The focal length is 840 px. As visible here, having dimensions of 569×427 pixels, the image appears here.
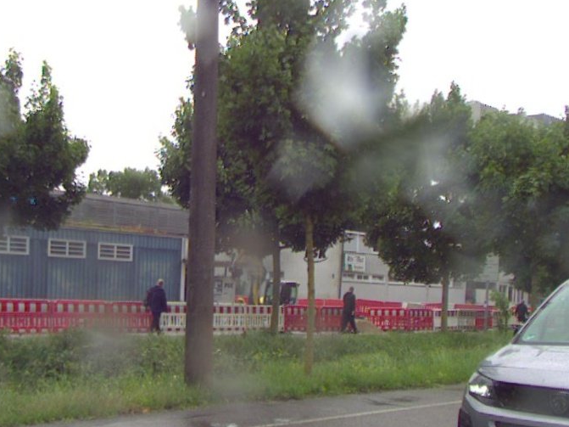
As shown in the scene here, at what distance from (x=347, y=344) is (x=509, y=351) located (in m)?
18.9

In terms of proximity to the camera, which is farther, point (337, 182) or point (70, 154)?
point (70, 154)

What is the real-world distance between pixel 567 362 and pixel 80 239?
112ft

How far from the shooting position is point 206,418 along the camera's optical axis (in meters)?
9.43

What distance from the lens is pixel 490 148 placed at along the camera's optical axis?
65.8 ft

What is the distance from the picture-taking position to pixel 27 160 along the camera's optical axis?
648 inches

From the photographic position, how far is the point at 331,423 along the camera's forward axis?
383 inches

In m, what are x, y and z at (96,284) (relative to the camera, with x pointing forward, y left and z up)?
(38.80, 8.87, -3.19)

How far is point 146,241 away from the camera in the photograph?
41.5 metres

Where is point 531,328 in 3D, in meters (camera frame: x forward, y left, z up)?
(7.15, -1.93, -0.90)

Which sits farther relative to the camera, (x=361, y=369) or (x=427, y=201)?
(x=427, y=201)

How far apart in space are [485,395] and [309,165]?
683cm

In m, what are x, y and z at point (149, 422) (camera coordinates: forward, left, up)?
(9.02, 1.48, -2.20)

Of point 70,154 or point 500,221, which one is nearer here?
point 70,154

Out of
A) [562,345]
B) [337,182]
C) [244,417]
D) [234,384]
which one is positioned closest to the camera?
[562,345]

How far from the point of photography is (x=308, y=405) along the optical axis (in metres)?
11.0

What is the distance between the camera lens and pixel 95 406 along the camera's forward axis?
945 cm

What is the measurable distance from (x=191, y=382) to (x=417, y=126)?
21322 mm

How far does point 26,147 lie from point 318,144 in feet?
21.8

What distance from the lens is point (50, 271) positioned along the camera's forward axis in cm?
3693

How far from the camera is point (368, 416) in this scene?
413 inches

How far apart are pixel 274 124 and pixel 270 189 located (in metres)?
1.28

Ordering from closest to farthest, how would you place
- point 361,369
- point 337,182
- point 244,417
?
point 244,417, point 337,182, point 361,369
